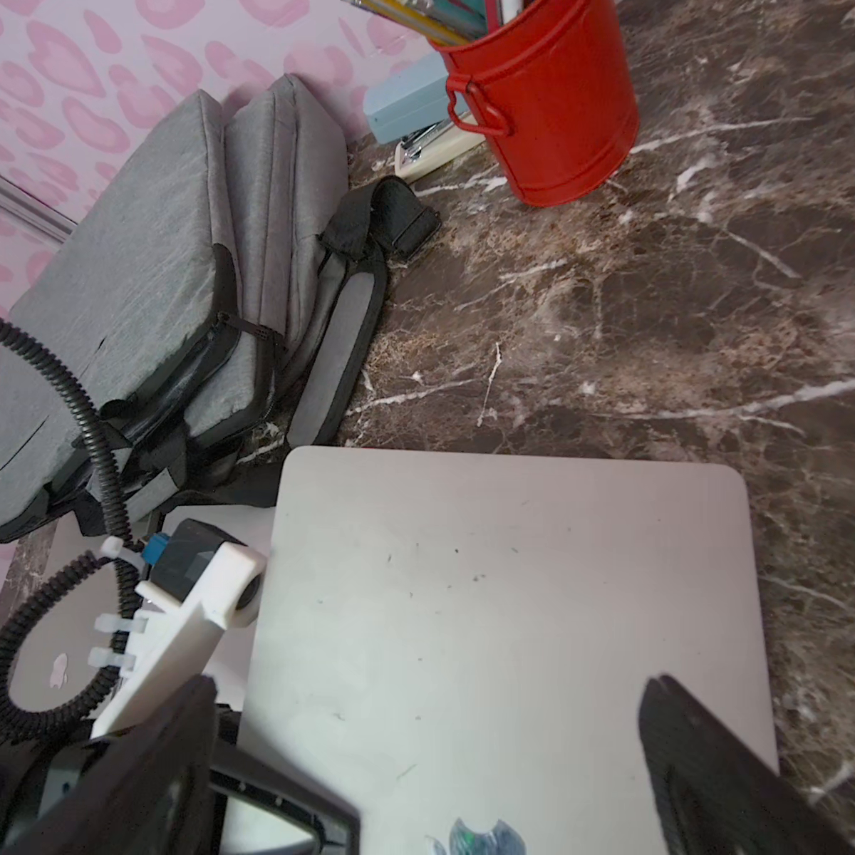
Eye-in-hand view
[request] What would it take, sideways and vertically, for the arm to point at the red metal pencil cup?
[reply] Right: 2.3 inches, then up: 5.1 inches
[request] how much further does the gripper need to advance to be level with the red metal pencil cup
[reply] 9.6 inches
